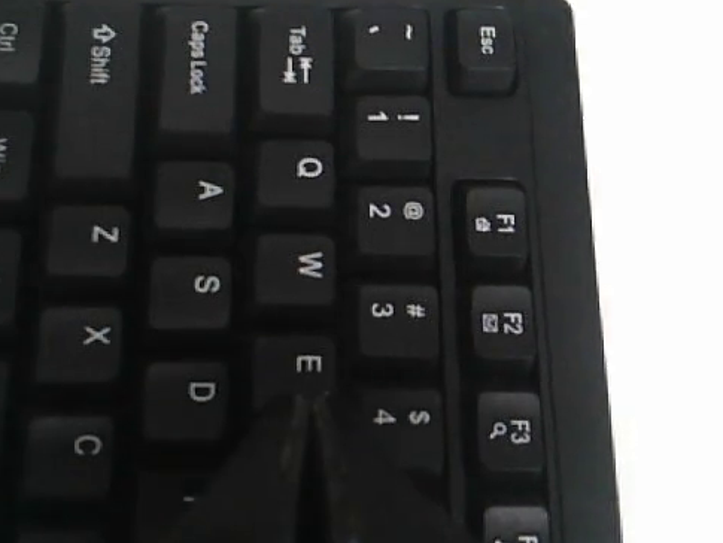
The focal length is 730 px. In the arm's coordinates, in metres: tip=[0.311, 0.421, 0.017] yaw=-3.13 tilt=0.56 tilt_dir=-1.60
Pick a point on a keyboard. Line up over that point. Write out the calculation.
Keyboard: pixel (157, 212)
Spot straight below the gripper: (307, 483)
Error right in the picture ≈ -0.028 m
Error up in the picture ≈ 0.047 m
Picture right, in the arm's axes = (cos(yaw), sin(yaw)) = (cos(-3.13), sin(-3.13)) = (-1.000, -0.012)
Picture up, in the arm's axes = (-sin(yaw), cos(yaw)) = (0.012, -1.000)
Move = error right × picture right + error up × picture up = -0.028 × (-1.000, -0.012) + 0.047 × (0.012, -1.000) = (0.029, -0.047) m
Target = tip + move = (0.311, 0.421) + (0.029, -0.047) = (0.340, 0.374) m
Length of the move = √(0.029² + (-0.047)²) = 0.055 m
Already lined up (within 0.02 m)? 0.055 ≥ 0.02, so no
